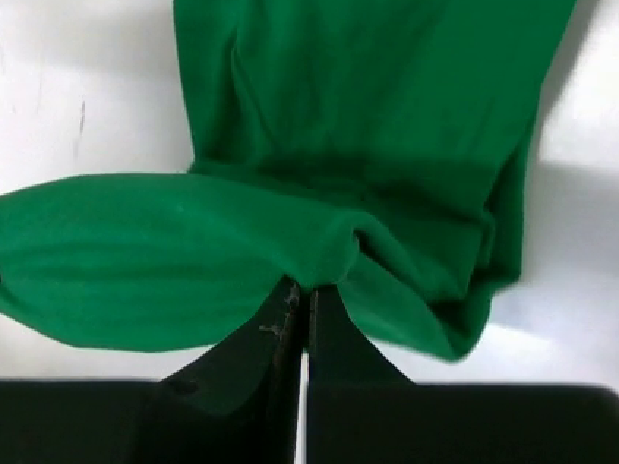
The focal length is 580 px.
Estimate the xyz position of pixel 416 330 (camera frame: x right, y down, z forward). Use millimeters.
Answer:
(39, 35, 208)

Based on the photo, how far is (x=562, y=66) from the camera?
0.684 feet

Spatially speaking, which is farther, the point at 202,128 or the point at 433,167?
the point at 202,128

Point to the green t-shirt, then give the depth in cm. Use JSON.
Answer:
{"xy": [362, 51], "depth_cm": 24.8}

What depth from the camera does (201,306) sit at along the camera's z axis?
0.588ft

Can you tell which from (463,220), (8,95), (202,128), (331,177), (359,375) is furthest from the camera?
(8,95)

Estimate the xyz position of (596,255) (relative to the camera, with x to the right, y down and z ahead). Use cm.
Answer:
(11.2, 0.9, 21.9)

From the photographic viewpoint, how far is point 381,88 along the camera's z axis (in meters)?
0.248

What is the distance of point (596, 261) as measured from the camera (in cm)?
21.9

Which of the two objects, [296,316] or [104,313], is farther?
[104,313]

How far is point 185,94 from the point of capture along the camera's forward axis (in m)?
0.313

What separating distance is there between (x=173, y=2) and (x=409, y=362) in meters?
0.221

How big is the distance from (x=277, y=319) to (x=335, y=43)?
17.8 centimetres

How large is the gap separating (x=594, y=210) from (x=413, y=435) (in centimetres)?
21.1

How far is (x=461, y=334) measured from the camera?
24.0cm

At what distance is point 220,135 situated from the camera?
12.10 inches

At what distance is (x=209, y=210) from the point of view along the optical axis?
164mm

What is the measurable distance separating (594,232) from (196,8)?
8.63 inches
